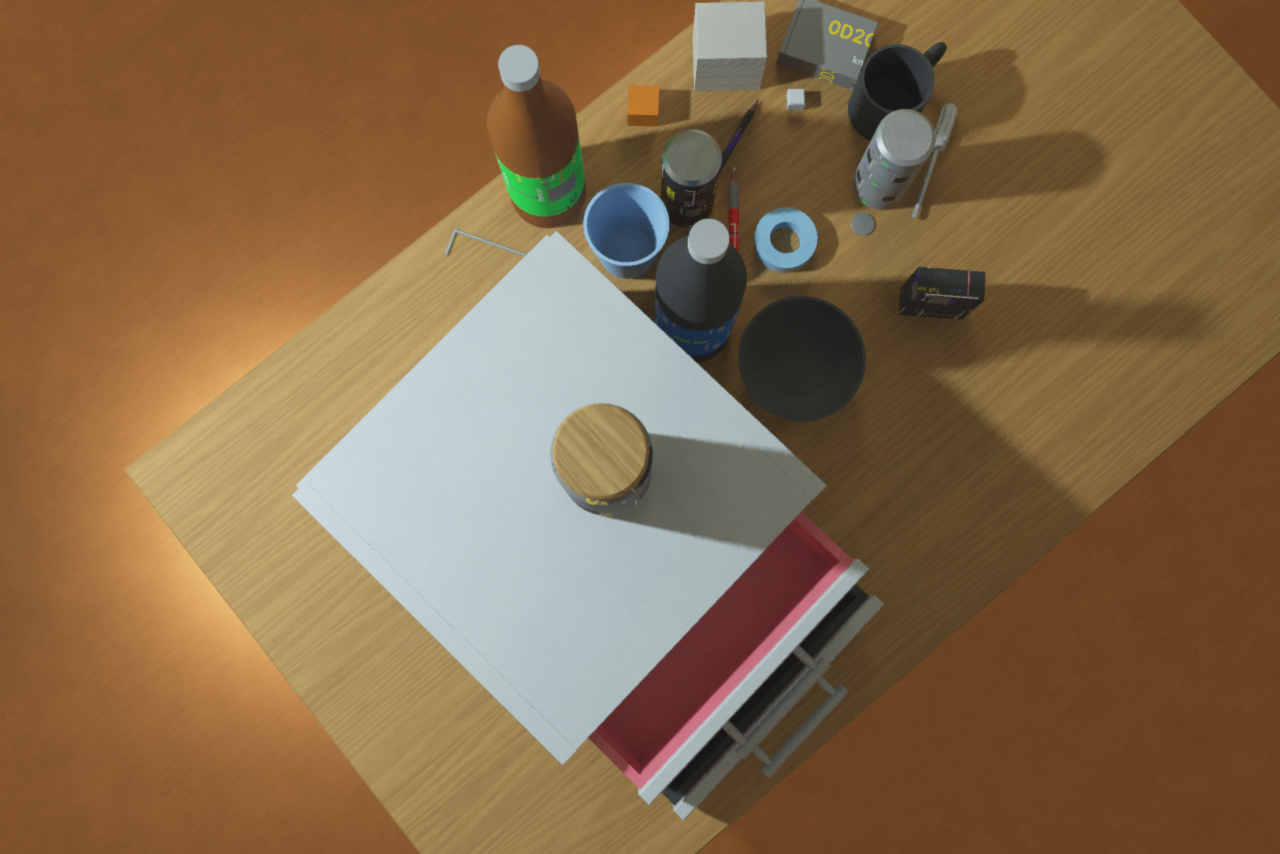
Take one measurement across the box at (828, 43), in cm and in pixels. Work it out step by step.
Real size ≈ 8.1 cm
Edges: (788, 29), (865, 56)
Size in pixels = √((865 − 788)² + (56 − 29)²) = 82 px
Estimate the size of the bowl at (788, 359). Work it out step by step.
Real size ≈ 12.1 cm
Edges: (738, 359), (865, 359)
Size in pixels = 865 − 738 = 127 px
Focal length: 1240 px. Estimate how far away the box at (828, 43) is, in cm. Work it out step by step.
Distance = focal length × real size ÷ size in pixels = 1240 × 8.1 ÷ 82 = 122.5 cm
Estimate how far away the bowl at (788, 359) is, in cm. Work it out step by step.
Distance = focal length × real size ÷ size in pixels = 1240 × 12.1 ÷ 127 = 118.1 cm
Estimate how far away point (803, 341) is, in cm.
121.0
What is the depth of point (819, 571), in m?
1.069
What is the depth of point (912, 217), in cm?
122.4
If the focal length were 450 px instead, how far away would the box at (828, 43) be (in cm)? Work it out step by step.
Distance = focal length × real size ÷ size in pixels = 450 × 8.1 ÷ 82 = 44.5 cm
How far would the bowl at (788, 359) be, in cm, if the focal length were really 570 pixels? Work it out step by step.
Distance = focal length × real size ÷ size in pixels = 570 × 12.1 ÷ 127 = 54.3 cm
